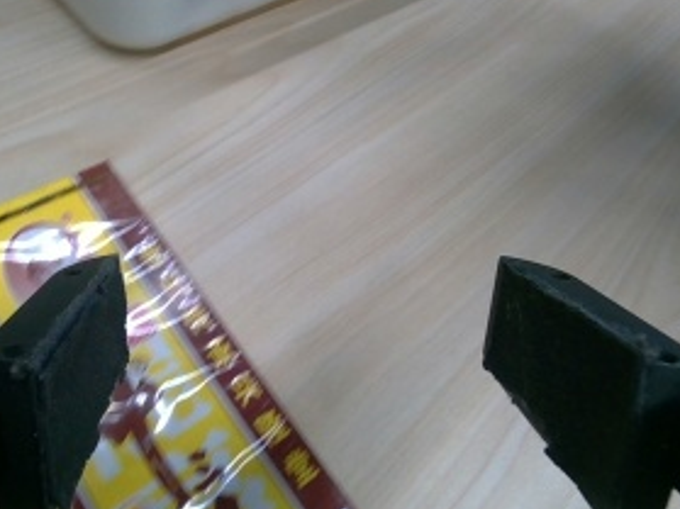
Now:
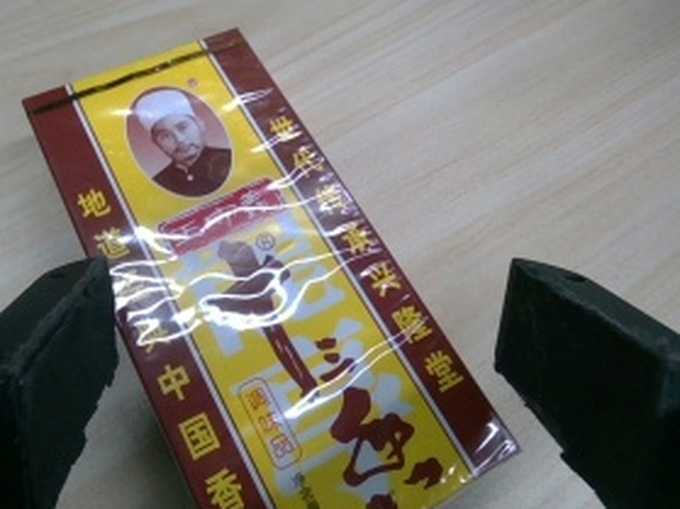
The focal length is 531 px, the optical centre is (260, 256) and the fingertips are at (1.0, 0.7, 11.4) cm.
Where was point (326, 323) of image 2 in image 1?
[197, 436]
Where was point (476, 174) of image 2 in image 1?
[332, 270]
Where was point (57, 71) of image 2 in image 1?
out of view
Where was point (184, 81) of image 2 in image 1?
[59, 215]
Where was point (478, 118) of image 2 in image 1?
[332, 218]
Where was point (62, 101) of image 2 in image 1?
out of view
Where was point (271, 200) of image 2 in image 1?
[143, 324]
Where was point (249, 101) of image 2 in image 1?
[121, 229]
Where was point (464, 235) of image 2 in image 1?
[324, 328]
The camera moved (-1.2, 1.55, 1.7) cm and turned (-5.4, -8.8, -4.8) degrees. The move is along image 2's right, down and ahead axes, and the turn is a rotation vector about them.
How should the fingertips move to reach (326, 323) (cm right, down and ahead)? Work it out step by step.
Match in image 1: (197, 436)
Lens distortion: small
Corrected for the turn = (197, 436) rotated by (5.4, 8.8, 4.8) degrees = (267, 378)
Parallax in x = 267 - 326 = -59 px
Pixels from centre = 267 - 260 = 7 px
Depth = (focal length * move right - pixels from centre * move ahead) / parallax = (531 * (-1.2) - 7 * 1.7) / (-59) = (-637.2 - 11.9) / (-59) = -649.1 / (-59) = 11.0 cm
Right of the camera = (x - centre x) * depth / focal length = (326 - 260) * 11.0 / 531 = 1.4 cm
Down from the camera = (y - centre y) * depth / focal length = (323 - 256) * 11.0 / 531 = 1.4 cm
From the fingertips = (right, down, depth) - fingertips = (1.4, 1.4, 11.0) - (1.0, 0.7, 11.4) = (0.4, 0.7, -0.4) cm
Between the fingers? yes
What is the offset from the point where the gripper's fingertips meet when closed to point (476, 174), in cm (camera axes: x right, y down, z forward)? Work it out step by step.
Match in image 1: (332, 270)
Lens distortion: small
Corrected for the turn = (332, 270) rotated by (5.4, 8.8, 4.8) degrees = (418, 229)
Parallax in x = 418 - 476 = -58 px
Pixels from centre = 418 - 260 = 158 px
Depth = (focal length * move right - pixels from centre * move ahead) / parallax = (531 * (-1.2) - 158 * 1.7) / (-58) = (-637.2 - 268.6) / (-58) = -905.8 / (-58) = 15.6 cm
Right of the camera = (x - centre x) * depth / focal length = (476 - 260) * 15.6 / 531 = 6.3 cm
Down from the camera = (y - centre y) * depth / focal length = (174 - 256) * 15.6 / 531 = -2.4 cm
From the fingertips = (right, down, depth) - fingertips = (6.3, -2.4, 15.6) - (1.0, 0.7, 11.4) = (5.3, -3.1, 4.2) cm
Between the fingers? no
